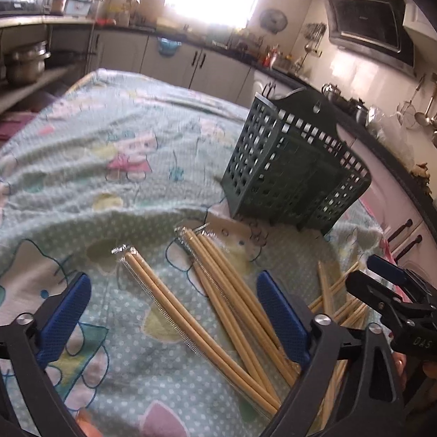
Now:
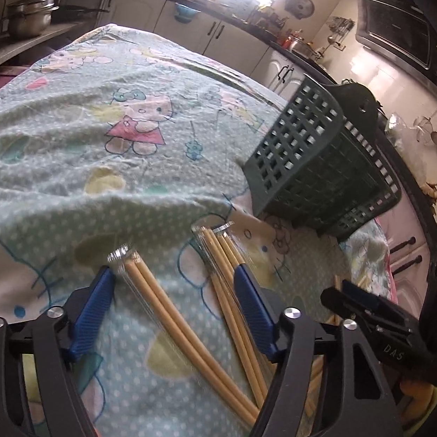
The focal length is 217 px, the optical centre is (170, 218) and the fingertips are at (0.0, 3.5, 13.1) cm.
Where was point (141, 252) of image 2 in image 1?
[137, 249]
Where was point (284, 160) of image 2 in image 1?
[247, 168]
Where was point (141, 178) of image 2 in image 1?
[135, 198]
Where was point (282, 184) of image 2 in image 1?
[246, 187]
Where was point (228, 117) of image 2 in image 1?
[207, 143]
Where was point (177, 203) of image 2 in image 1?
[161, 212]
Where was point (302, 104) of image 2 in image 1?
[254, 120]
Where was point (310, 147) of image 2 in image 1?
[262, 152]
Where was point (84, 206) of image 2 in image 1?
[92, 218]
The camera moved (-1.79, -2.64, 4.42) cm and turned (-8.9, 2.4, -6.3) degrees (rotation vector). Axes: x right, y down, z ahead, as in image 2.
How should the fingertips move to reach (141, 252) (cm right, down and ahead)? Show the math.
Match in image 1: (137, 249)
Lens distortion: small
With the camera's turn undone = (137, 249) rotated by (8.9, -2.4, 6.3) degrees = (127, 211)
Disparity in y = 211 - 252 = -41 px
Pixels from centre = 211 - 218 = -7 px
Depth = (focal length * move down - pixels from centre * move ahead) / disparity = (217 * (-2.64) - (-7) * 4.42) / (-41) = (-572.88 - (-30.94)) / (-41) = -541.94 / (-41) = 13.2 cm
Right of the camera = (x - centre x) * depth / focal length = (141 - 170) * 13.2 / 217 = -1.8 cm
Down from the camera = (y - centre y) * depth / focal length = (252 - 218) * 13.2 / 217 = 2.1 cm
From the fingertips = (right, down, depth) - fingertips = (-1.8, 2.1, 13.2) - (0.0, 3.5, 13.1) = (-1.8, -1.4, 0.1) cm
Would closing now pinch that exact spot? maybe
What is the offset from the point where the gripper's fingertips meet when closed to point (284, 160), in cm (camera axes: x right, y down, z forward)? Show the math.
Match in image 1: (247, 168)
Lens distortion: too large to triangulate
Depth ≈ 15.9 cm
Right of the camera ≈ 9.5 cm
Down from the camera ≈ -4.9 cm
From the fingertips = (right, down, depth) - fingertips = (9.5, -4.9, 15.9) - (0.0, 3.5, 13.1) = (9.5, -8.4, 2.8) cm
Would closing now pinch that exact spot? no
